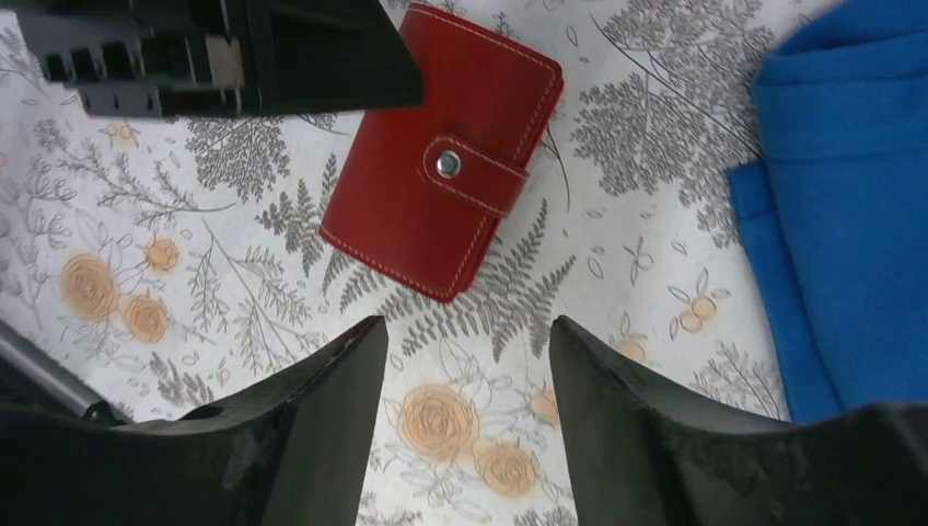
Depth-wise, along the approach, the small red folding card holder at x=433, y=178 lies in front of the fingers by 63 mm.
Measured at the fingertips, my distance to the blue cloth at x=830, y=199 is 130 mm.
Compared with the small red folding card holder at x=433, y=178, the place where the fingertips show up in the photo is lower.
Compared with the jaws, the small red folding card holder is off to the left.
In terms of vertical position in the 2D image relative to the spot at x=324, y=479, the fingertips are further up.
